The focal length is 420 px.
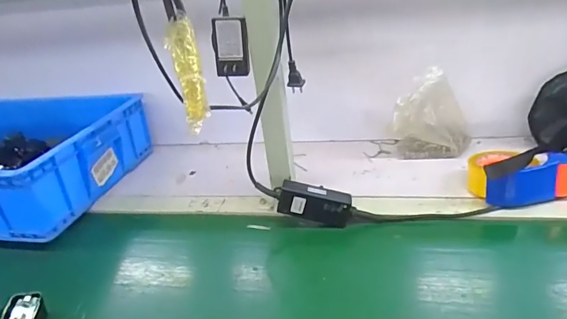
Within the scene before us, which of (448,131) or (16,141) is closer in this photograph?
(448,131)

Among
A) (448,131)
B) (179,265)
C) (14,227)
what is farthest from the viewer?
(448,131)

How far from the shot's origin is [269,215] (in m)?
0.73

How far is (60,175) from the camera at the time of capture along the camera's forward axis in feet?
2.43

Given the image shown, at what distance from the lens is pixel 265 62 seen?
2.109 feet

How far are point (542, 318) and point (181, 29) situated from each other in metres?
0.52

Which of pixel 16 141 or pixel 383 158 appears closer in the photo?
pixel 383 158

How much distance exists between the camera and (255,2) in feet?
1.99

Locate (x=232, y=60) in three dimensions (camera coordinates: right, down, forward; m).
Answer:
(-0.076, -0.147, 0.617)

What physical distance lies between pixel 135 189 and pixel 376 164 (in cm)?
49.4

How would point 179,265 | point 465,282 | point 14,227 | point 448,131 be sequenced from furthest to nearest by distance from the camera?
1. point 448,131
2. point 14,227
3. point 179,265
4. point 465,282

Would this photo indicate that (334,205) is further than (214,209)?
No

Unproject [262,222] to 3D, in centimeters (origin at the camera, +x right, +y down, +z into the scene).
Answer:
(-3.6, 11.0, 72.6)

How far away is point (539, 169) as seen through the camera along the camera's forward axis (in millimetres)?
654

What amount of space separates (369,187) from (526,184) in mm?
254

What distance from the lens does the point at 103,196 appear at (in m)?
0.86

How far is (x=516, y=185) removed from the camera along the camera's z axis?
2.195 ft

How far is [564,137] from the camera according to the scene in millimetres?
822

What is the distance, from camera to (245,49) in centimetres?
61.5

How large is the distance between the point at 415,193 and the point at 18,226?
2.282 feet

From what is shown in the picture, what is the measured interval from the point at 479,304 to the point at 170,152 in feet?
2.46

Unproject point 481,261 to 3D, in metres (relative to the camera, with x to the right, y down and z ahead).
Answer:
(0.284, 0.146, 0.599)

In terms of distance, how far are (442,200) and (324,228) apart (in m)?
0.21
